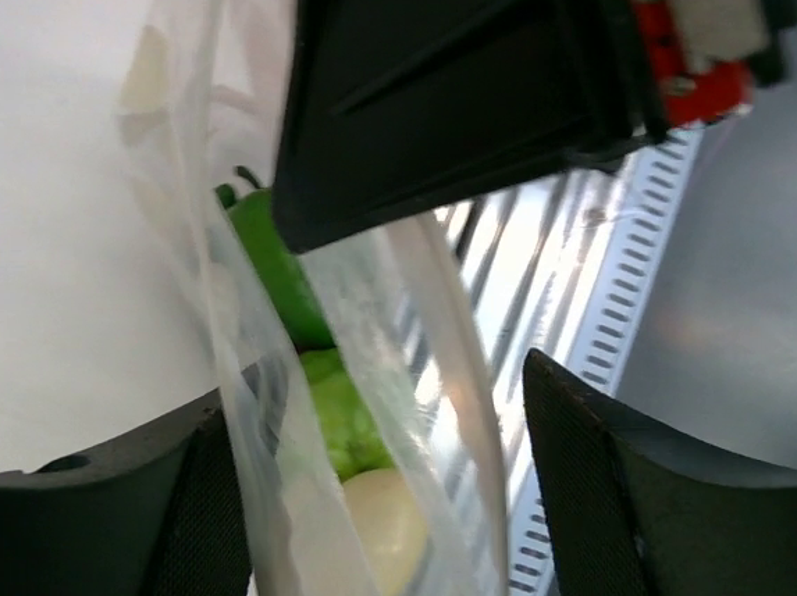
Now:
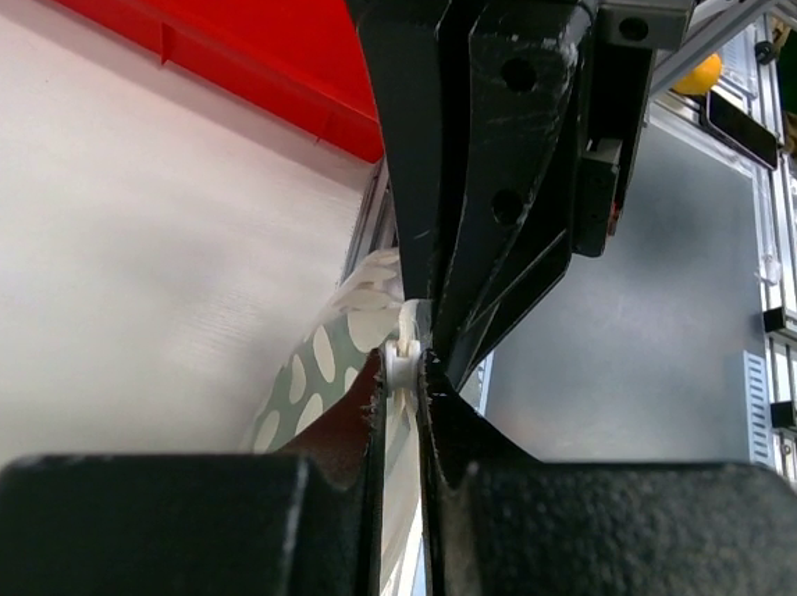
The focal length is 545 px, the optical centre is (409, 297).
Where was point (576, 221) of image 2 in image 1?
moved
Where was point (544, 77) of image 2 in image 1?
moved
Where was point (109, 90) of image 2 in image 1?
out of view
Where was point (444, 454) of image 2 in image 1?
on the gripper
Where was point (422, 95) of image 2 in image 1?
moved
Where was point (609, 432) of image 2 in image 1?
out of view
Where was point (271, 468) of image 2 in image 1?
on the gripper
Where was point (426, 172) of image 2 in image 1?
moved
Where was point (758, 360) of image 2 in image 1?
out of view
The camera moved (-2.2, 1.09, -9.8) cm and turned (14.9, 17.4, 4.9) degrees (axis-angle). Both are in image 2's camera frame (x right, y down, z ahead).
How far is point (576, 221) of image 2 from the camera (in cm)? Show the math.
Match in image 1: it moved, so can't triangulate
Depth by eye ≈ 18.0 cm
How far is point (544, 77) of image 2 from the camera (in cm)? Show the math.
Match in image 1: it moved, so can't triangulate
Depth by eye ≈ 12.1 cm
